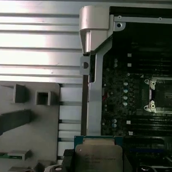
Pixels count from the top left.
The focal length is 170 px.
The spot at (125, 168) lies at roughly 0.14 metres from the camera.
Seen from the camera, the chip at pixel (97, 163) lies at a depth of 0.15 metres.
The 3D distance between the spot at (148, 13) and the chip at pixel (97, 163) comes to 0.18 metres.
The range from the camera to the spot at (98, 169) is 0.15 metres.
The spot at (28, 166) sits 0.35 metres from the camera.
